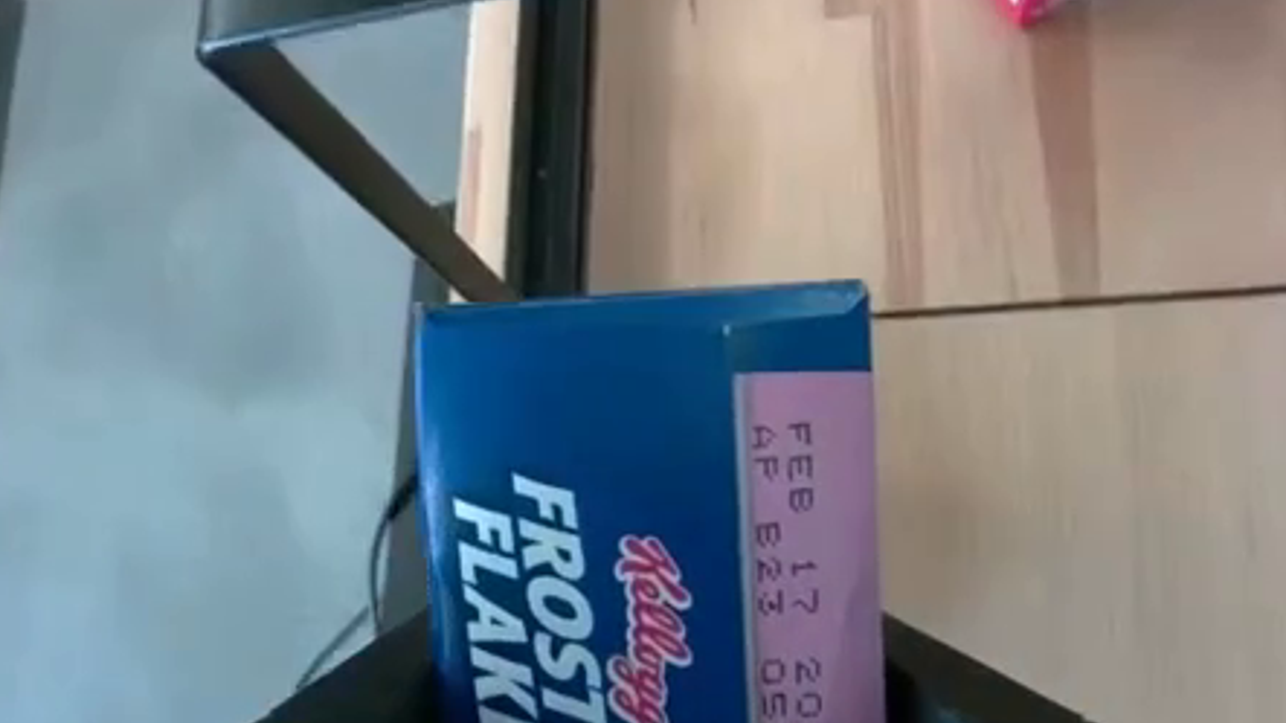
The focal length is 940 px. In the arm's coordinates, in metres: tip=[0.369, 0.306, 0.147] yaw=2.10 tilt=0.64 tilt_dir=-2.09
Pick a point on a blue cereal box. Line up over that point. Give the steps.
Blue cereal box: at (637, 637)
Going straight down, the gripper lands at: (660, 650)
Offset right in the image ~ 0.006 m, after correcting for the viewing angle (in raw pixels, the point is left of the landing spot)
Offset up in the image ~ 0.001 m
Image right, in the arm's axes = (cos(yaw), sin(yaw)) = (cos(2.10), sin(2.10)) = (-0.505, 0.863)
Image up, in the arm's axes = (-sin(yaw), cos(yaw)) = (-0.863, -0.505)
Move = offset right * image right + offset up * image up = 0.006 * (-0.505, 0.863) + 0.001 * (-0.863, -0.505) = (-0.004, 0.005) m
Goal = tip + move = (0.369, 0.306) + (-0.004, 0.005) = (0.365, 0.311) m
Distance to move = sqrt((-0.004)**2 + 0.005**2) = 0.006 m
Already lined up (within 0.02 m)? 0.006 < 0.02, so yes
